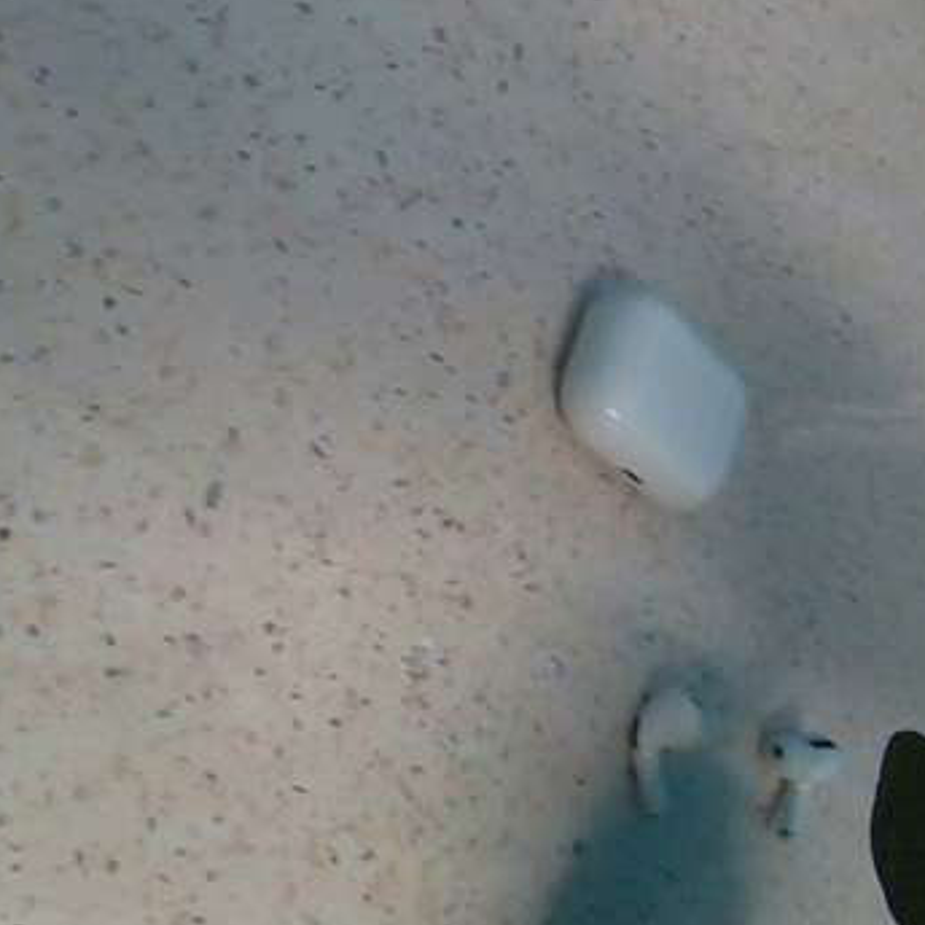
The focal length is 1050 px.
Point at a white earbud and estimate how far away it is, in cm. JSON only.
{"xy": [802, 759], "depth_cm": 30.6}
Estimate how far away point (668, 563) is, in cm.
29.0
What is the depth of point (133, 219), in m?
0.197
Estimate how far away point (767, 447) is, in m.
0.325
